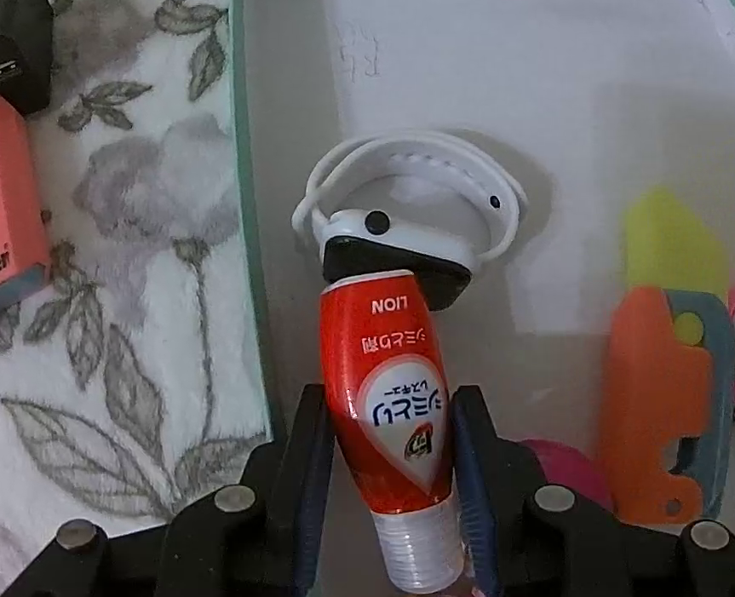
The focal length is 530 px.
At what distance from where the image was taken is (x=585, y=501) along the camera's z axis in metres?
0.076

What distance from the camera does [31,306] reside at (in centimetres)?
13.8

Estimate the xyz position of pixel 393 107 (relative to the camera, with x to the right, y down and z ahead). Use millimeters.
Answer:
(8, -61, 160)

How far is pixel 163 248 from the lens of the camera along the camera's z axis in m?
0.146

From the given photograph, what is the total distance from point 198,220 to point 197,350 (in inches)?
1.52

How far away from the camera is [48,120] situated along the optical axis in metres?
0.150

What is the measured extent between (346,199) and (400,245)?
1.61 inches

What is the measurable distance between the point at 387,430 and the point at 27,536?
12.0 centimetres

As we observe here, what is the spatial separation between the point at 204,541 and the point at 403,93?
0.142 meters

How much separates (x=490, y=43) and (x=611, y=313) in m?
0.104

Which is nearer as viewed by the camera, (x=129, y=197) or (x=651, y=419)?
(x=651, y=419)

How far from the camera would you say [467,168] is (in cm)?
14.3

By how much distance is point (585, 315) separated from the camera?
5.96 inches

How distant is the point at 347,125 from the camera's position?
15.7 cm

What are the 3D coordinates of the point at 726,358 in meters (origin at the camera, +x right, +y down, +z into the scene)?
(0.104, 0.019, 0.126)

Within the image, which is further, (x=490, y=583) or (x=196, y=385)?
(x=196, y=385)

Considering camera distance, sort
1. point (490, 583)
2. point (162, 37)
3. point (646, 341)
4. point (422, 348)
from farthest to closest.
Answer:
point (162, 37) → point (646, 341) → point (422, 348) → point (490, 583)

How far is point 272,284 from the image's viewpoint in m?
0.144

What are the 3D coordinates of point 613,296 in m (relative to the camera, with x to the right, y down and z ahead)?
(0.078, 0.000, 0.154)

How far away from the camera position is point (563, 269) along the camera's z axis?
0.504 feet

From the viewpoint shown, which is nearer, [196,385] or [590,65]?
[196,385]

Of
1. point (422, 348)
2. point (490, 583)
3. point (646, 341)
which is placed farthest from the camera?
point (646, 341)

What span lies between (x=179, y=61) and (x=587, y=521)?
176mm
